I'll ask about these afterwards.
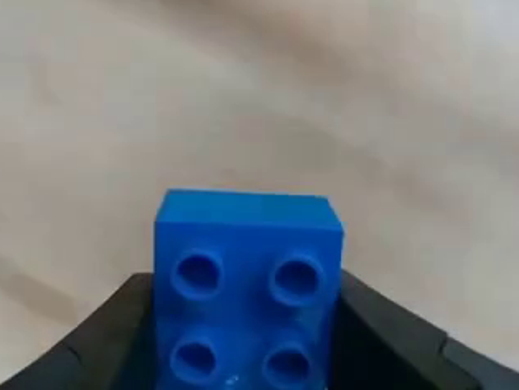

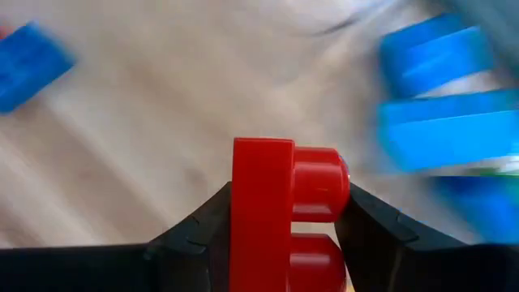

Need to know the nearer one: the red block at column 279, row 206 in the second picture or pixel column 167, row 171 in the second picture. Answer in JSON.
{"value": "red block at column 279, row 206 in the second picture"}
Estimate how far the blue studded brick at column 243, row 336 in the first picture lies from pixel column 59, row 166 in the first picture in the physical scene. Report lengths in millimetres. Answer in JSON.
{"value_mm": 89}
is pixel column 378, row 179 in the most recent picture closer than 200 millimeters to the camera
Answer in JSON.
{"value": false}
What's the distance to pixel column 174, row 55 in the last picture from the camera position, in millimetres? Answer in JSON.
{"value_mm": 235}
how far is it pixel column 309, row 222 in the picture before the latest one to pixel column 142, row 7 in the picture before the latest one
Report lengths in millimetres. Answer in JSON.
{"value_mm": 89}
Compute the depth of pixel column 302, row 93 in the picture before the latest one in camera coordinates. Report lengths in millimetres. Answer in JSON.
{"value_mm": 151}
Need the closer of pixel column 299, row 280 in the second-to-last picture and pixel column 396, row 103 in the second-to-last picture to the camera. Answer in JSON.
{"value": "pixel column 299, row 280 in the second-to-last picture"}
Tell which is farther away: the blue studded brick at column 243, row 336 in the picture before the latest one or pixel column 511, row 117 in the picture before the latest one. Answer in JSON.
{"value": "pixel column 511, row 117 in the picture before the latest one"}
